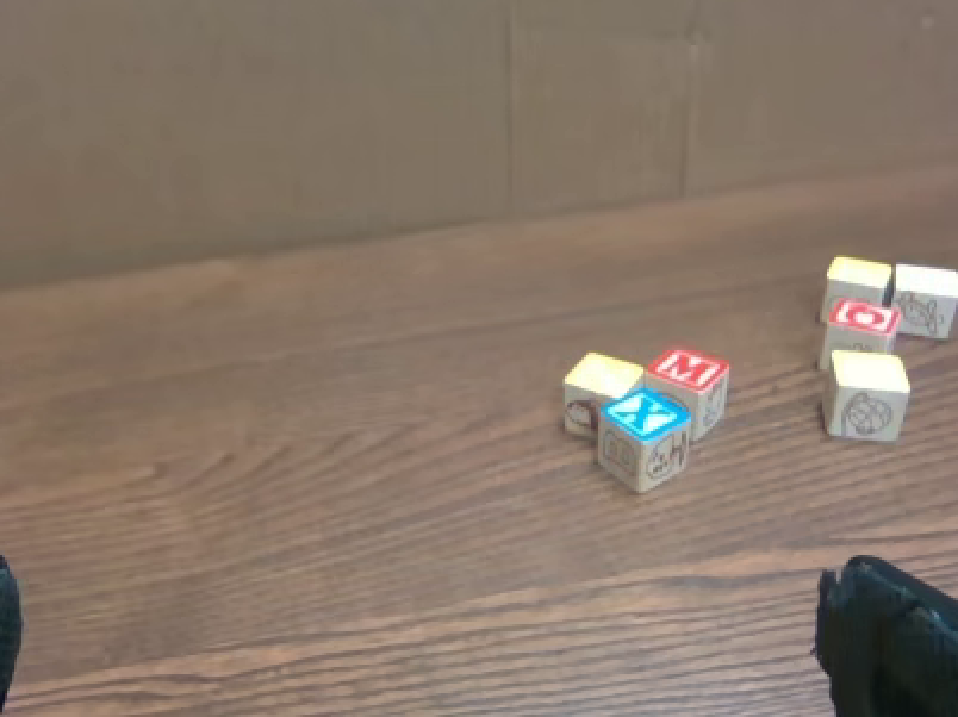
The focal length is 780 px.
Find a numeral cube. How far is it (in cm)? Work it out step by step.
Location: (687, 372)
Edges: (667, 352), (722, 415)
Apparent span = √((722 − 667)² + (415 − 352)²) = 84 px
Real span ≈ 4.0 cm
Depth = focal length × real span / apparent span = 780 × 4.0 / 84 = 37.1 cm
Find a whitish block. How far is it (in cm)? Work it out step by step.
Location: (863, 394)
Edges: (862, 439), (870, 354)
Apparent span = √((870 − 862)² + (439 − 354)²) = 85 px
Real span ≈ 4.1 cm
Depth = focal length × real span / apparent span = 780 × 4.1 / 85 = 37.6 cm
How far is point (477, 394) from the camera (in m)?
0.425
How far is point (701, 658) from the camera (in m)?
0.273
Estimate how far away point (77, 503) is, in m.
0.375
